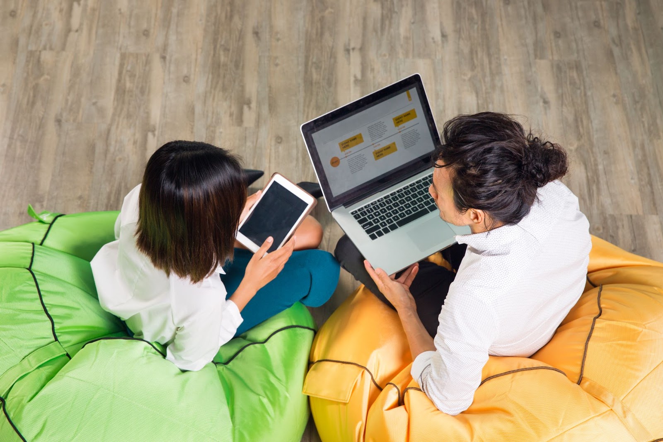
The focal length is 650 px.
Report the depth value at the white laptop at pixel (x=383, y=173).
[A] 1.83 m [B] 8.37 m [C] 17.88 m [D] 3.91 m
[A] 1.83 m
Of the spot at (x=36, y=33) and the laptop keyboard at pixel (x=396, y=208), which lies nearer to the camera?
[A] the spot at (x=36, y=33) [B] the laptop keyboard at pixel (x=396, y=208)
[B] the laptop keyboard at pixel (x=396, y=208)
Could you estimate how far the white tablet at pixel (x=275, y=214) is from the camera?
[A] 1.80 m [B] 2.69 m
[A] 1.80 m
How far away does the spot at (x=572, y=366) sit from the point where this was shot?
[A] 1.53 m [B] 0.75 m
[A] 1.53 m
Depth to the spot at (x=281, y=348), please.
[A] 3.70 m [B] 0.82 m [C] 1.74 m
[C] 1.74 m
Length of the straight line joining the white laptop at pixel (x=383, y=173) and the laptop keyboard at pixel (x=396, y=208)?
[A] 0.84 m [B] 0.21 m [C] 0.11 m [D] 0.42 m
[C] 0.11 m
What's the camera's distance to the spot at (x=155, y=83)?
[A] 1.18 m [B] 4.98 m [C] 10.21 m [D] 2.43 m
[D] 2.43 m
Not the pixel distance, the real one: how far is the white tablet at pixel (x=275, y=214) from the spot at (x=281, y=348)?
[A] 0.37 m [B] 0.22 m
[A] 0.37 m
